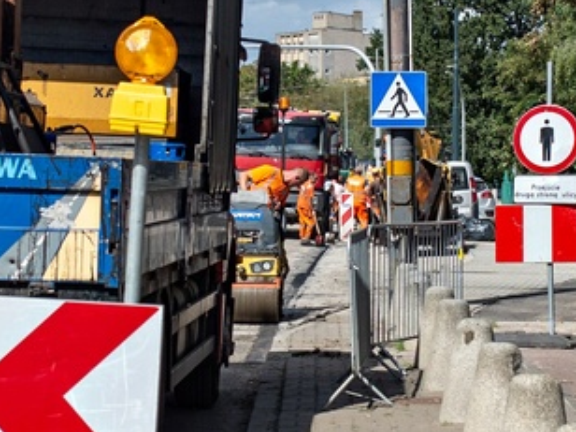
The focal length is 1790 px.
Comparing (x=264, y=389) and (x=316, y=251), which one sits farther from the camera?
(x=316, y=251)

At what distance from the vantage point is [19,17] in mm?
12169

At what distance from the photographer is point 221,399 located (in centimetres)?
1510

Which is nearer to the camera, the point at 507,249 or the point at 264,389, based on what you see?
the point at 264,389

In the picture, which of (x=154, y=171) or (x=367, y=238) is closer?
(x=154, y=171)

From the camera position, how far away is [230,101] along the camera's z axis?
14750 millimetres

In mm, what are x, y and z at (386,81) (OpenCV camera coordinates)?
(1016, -1392, 18496)

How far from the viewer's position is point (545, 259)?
59.6 ft

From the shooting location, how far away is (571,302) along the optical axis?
26.5 m

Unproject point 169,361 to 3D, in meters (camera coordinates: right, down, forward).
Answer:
(-0.69, 0.85, 10.39)

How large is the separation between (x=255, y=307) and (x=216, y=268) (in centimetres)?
952

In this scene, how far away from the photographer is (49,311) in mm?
6175

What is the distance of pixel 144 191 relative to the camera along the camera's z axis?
6.29 m

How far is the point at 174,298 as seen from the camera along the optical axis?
10833mm

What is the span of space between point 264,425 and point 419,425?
1.12m

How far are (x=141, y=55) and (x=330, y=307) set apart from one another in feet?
64.3

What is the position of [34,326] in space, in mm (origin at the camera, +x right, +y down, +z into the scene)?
(-877, 382, 6198)

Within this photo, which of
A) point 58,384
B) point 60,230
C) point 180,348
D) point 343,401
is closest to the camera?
point 58,384

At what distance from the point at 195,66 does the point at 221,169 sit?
1045mm

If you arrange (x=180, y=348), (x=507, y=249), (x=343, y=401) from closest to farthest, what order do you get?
(x=180, y=348) → (x=343, y=401) → (x=507, y=249)

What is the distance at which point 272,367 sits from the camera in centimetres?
1750

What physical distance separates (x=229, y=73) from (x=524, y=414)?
6334mm

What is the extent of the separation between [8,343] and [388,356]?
874 centimetres
